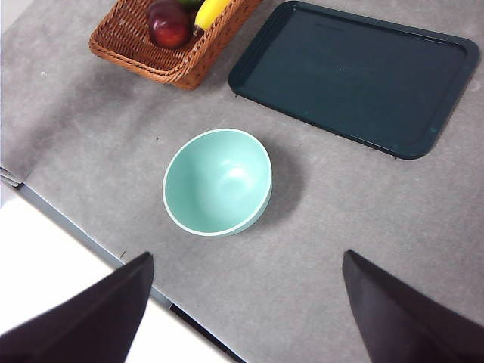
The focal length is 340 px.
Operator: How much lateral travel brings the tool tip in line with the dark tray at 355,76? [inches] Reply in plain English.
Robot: Should be 5.1 inches to the right.
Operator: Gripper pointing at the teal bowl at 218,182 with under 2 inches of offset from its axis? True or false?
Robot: False
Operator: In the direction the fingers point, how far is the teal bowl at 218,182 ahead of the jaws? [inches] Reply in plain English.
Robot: About 10.3 inches along the axis.
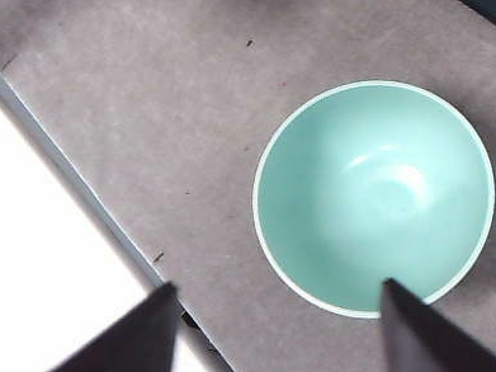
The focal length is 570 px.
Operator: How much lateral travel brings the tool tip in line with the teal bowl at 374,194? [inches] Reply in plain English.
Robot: Should be 2.2 inches to the right.
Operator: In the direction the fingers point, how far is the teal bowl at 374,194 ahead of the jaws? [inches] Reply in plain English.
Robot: About 7.7 inches along the axis.
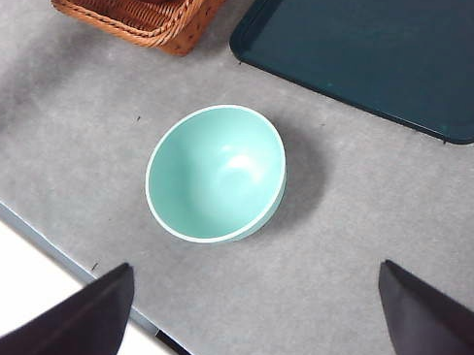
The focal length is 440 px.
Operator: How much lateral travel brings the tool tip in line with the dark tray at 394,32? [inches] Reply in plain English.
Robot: Should be 5.1 inches to the right.
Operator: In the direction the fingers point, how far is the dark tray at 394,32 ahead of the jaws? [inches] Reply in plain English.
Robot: About 12.9 inches along the axis.
